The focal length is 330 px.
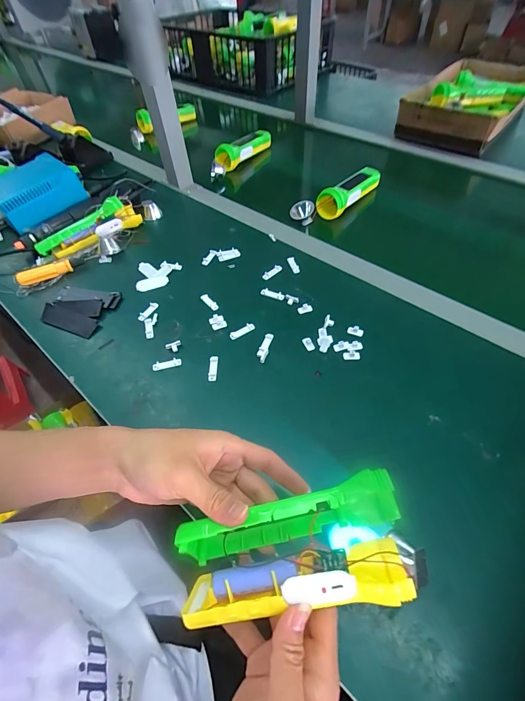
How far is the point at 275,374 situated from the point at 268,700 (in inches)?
11.57

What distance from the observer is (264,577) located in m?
0.237

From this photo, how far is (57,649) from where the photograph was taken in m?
0.210

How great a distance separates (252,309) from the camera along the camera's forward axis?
490mm

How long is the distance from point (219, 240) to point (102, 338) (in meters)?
0.275

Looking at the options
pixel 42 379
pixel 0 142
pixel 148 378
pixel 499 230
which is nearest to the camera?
pixel 148 378

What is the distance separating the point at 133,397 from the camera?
0.416m

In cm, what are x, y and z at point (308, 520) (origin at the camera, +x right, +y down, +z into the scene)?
(3.5, 13.1, 25.1)

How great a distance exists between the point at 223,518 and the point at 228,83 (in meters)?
1.575

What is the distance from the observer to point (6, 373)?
4.177ft

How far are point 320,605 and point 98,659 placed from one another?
0.163m

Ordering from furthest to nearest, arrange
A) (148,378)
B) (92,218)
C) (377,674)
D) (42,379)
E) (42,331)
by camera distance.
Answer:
(42,379) → (92,218) → (42,331) → (148,378) → (377,674)

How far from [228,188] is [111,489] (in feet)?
2.430

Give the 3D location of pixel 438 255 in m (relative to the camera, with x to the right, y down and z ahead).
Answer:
(0.344, -0.186, 0.639)

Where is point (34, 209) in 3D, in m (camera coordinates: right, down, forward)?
(-0.424, -0.261, 0.607)

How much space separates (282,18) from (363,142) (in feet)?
2.170

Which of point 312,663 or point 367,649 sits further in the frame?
point 367,649

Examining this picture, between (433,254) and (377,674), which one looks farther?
(433,254)

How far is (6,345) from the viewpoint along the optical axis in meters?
1.481

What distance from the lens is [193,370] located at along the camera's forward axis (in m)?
0.427

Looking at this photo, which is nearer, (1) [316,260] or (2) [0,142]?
(1) [316,260]

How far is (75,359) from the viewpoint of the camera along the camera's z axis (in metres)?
0.450

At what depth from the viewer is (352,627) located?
27.0 cm
